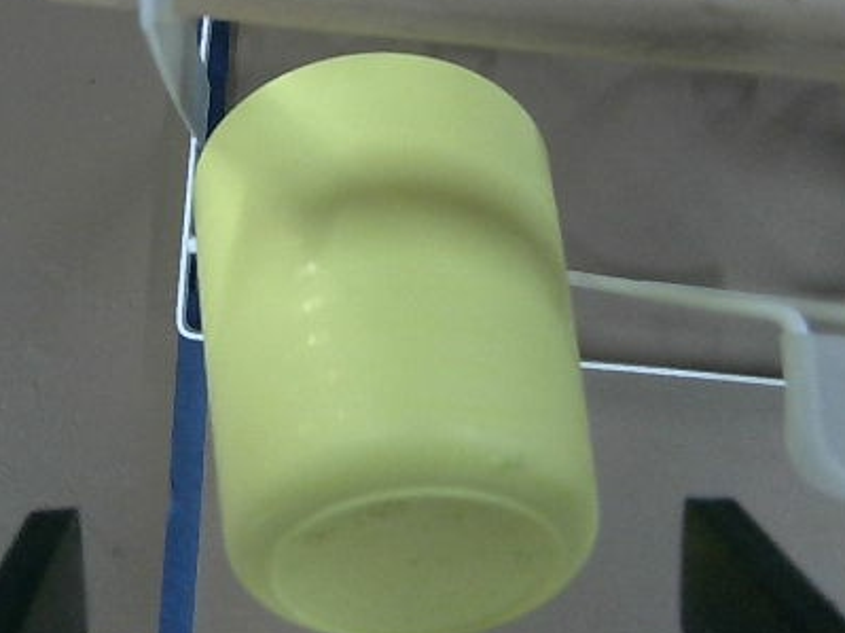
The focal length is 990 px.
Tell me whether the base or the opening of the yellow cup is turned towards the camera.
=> Its closed base is turned towards the camera.
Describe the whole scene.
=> A yellow-green cup fills the middle of the view, in front of a rack-like structure with white wire and pale plastic parts. A blue strip runs along the brownish-grey surface behind it. Dark gripper fingers show at the lower left and lower right edges.
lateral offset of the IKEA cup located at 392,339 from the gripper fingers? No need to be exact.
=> 2 mm to the right, more or less.
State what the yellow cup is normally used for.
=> Holding drinks
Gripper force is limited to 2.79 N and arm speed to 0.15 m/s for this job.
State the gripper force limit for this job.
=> 2.79 N
